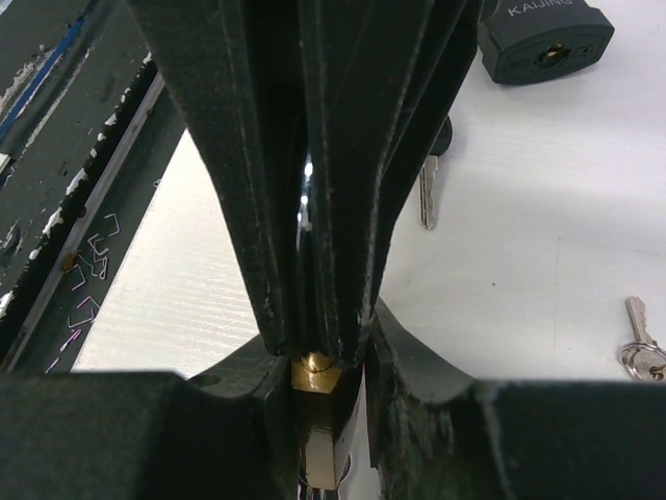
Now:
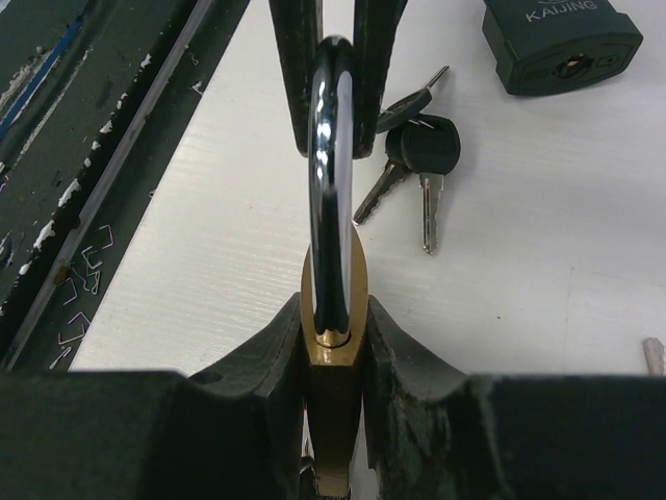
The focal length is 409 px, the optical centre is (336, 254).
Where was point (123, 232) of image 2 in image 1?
[129, 221]
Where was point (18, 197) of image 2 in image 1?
[25, 187]
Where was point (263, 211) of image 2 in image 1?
hidden
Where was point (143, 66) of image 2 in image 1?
[145, 62]
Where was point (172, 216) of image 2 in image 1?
[179, 201]
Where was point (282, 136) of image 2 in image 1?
hidden
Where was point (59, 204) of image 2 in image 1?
[67, 193]
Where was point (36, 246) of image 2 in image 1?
[45, 232]
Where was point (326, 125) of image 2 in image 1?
moved
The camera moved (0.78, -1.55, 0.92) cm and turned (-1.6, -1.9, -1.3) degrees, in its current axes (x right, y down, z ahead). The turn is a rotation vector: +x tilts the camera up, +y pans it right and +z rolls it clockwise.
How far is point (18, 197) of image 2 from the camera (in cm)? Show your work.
Match in image 1: (25, 187)
Lens distortion: small
With the camera's turn undone = (25, 187) rotated by (1.6, 1.9, 1.3) degrees = (46, 170)
Parallax in x = 46 - 18 = 28 px
Pixels from centre = 46 - 336 = -290 px
Depth = (focal length × move right - pixels from centre × move ahead) / parallax = (409 × 0.78 - (-290) × 0.92) / 28 = (319.02 - (-266.8)) / 28 = 585.82 / 28 = 20.9 cm
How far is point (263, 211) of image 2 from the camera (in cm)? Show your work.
Match in image 1: hidden, so can't triangulate
Estimated depth ≈ 18.9 cm
